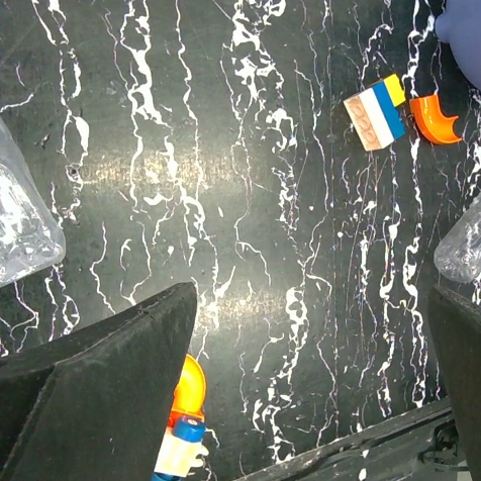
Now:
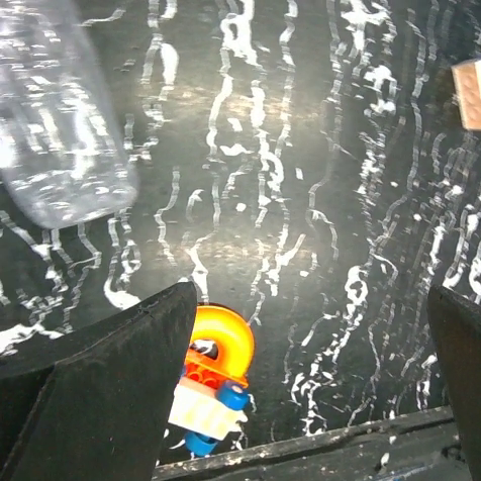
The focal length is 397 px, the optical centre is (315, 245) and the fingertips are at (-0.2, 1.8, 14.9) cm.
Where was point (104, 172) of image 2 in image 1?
[30, 234]
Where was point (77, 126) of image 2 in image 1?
[2, 198]
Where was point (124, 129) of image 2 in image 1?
[51, 195]
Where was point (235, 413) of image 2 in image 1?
[194, 446]
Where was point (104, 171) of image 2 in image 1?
[30, 233]
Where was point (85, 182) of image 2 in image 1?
[14, 245]
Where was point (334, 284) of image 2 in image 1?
[274, 308]
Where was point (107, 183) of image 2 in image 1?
[34, 243]
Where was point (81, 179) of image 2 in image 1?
[11, 243]
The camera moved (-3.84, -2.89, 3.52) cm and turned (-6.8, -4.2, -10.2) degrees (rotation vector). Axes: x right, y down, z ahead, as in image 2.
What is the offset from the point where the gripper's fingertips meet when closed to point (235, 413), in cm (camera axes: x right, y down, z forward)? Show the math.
Same point in image 1: (194, 446)
Lens distortion: small
Corrected for the turn = (194, 446) rotated by (6.8, 4.2, 10.2) degrees = (203, 367)
Parallax in y = 367 − 413 = -46 px
Pixels from centre = 367 − 245 = 122 px
Depth = (focal length × move down − pixels from centre × move ahead) / parallax = (397 × (-2.89) − 122 × 3.52) / (-46) = (-1147.33 − 429.44) / (-46) = -1576.77 / (-46) = 34.3 cm
Right of the camera = (x − centre x) × depth / focal length = (235 − 315) × 34.3 / 397 = -6.9 cm
Down from the camera = (y − centre y) × depth / focal length = (413 − 245) × 34.3 / 397 = 14.5 cm
From the fingertips = (right, down, depth) − fingertips = (-6.9, 14.5, 34.3) − (-0.2, 1.8, 14.9) = (-6.7, 12.7, 19.4) cm
Would the fingertips close on that exact spot? no
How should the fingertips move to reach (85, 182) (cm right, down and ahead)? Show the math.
Same point in image 1: (14, 245)
Lens distortion: small
Corrected for the turn = (14, 245) rotated by (6.8, 4.2, 10.2) degrees = (62, 150)
Parallax in y = 150 − 182 = -32 px
Pixels from centre = 150 − 245 = -95 px
Depth = (focal length × move down − pixels from centre × move ahead) / parallax = (397 × (-2.89) − (-95) × 3.52) / (-32) = (-1147.33 − (-334.4)) / (-32) = -812.93 / (-32) = 25.4 cm
Right of the camera ≈ -14.9 cm
Down from the camera ≈ -4.1 cm
From the fingertips = (right, down, depth) − fingertips = (-14.9, -4.1, 25.4) − (-0.2, 1.8, 14.9) = (-14.7, -5.9, 10.5) cm
Would the fingertips close on that exact spot? no
